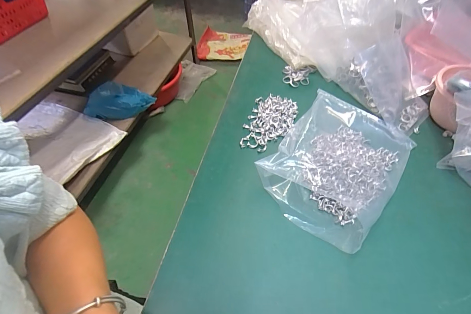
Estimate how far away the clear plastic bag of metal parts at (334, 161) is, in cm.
45.7
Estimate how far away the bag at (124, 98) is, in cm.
118.9
